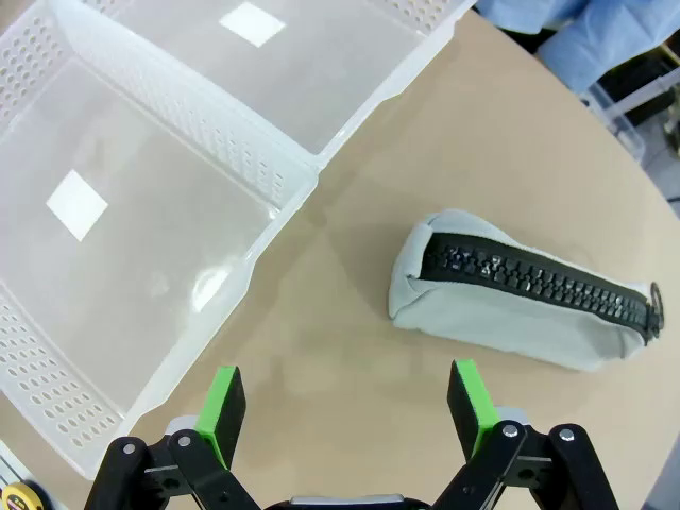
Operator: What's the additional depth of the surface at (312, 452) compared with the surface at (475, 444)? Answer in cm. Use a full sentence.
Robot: The front-to-back separation from the surface at (475, 444) back to the surface at (312, 452) is 15.1 cm.
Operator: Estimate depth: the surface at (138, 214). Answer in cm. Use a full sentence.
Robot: Relative to the camera, the surface at (138, 214) sits at a depth of 25.0 cm.
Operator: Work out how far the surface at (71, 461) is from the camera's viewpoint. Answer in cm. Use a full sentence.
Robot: The range from the camera to the surface at (71, 461) is 15.2 cm.
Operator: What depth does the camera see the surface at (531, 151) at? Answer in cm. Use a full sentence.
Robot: The camera sees the surface at (531, 151) at a depth of 30.8 cm.
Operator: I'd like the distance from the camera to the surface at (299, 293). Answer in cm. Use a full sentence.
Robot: The surface at (299, 293) is at a depth of 26.1 cm.
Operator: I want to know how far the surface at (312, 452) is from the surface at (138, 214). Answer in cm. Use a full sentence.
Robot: The vector from the surface at (312, 452) to the surface at (138, 214) has a length of 20.9 cm.
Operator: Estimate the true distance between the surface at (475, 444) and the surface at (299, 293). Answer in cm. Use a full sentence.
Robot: The Euclidean distance from the surface at (475, 444) to the surface at (299, 293) measures 18.1 cm.
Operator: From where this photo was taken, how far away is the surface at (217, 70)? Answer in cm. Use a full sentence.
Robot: The range from the camera to the surface at (217, 70) is 27.4 cm.
